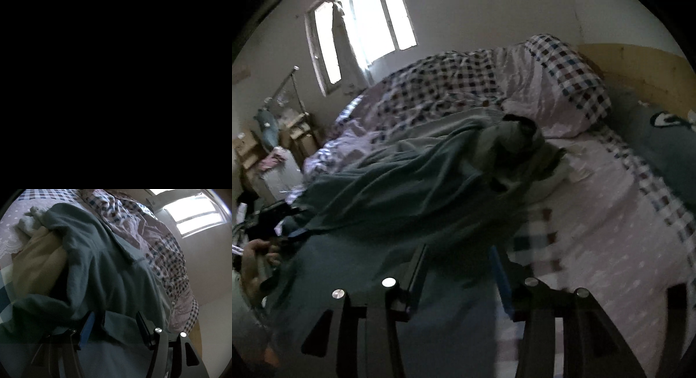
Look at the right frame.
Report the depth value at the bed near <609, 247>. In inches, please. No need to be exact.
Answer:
The camera is 7 in from the bed near <609, 247>.
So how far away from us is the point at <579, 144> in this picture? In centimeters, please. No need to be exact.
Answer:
Estimated at 40 cm.
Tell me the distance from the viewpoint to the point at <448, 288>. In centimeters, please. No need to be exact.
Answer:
Depth: 19 cm.
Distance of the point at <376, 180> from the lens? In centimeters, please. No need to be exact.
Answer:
Maybe 29 cm.
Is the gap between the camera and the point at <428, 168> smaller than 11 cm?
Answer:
no
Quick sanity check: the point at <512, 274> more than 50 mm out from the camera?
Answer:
yes
